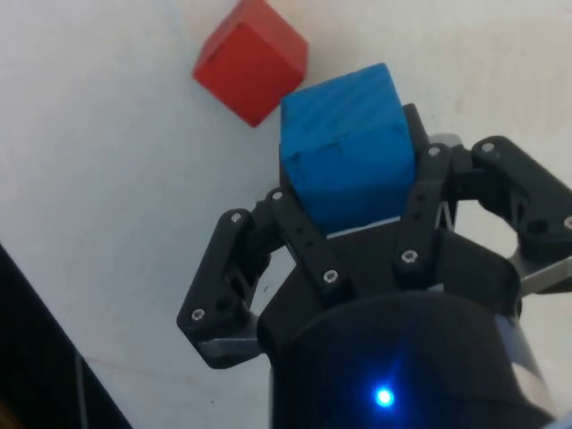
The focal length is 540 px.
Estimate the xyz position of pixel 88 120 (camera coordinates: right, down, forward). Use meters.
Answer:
(-0.147, -0.077, 0.404)

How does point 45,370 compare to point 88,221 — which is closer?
point 88,221

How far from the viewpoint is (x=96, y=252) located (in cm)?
49.4

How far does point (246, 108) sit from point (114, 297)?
0.28 m

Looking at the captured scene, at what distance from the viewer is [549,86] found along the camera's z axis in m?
0.36

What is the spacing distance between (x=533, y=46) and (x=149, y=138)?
271mm

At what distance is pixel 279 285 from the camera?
503 mm

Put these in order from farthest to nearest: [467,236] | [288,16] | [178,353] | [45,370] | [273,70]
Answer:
[45,370]
[178,353]
[467,236]
[288,16]
[273,70]

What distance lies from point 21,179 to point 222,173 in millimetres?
167

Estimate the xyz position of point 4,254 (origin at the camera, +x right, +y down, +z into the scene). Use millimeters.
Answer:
(-262, 28, 507)

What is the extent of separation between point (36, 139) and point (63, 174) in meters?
0.03

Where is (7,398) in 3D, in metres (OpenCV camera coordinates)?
(-0.388, 0.241, 0.759)

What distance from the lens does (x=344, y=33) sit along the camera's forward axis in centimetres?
34.8

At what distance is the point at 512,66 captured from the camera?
354 millimetres

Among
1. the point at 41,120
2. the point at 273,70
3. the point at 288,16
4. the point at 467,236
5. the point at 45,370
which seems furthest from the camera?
the point at 45,370

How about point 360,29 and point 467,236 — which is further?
point 467,236

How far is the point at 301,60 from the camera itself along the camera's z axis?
12.85 inches

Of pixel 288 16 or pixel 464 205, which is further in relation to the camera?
pixel 464 205

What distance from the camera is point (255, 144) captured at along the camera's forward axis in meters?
0.41

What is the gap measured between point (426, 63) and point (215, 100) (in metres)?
0.14

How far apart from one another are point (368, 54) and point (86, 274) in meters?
0.33

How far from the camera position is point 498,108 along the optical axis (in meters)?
0.37

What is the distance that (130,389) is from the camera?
0.64 m
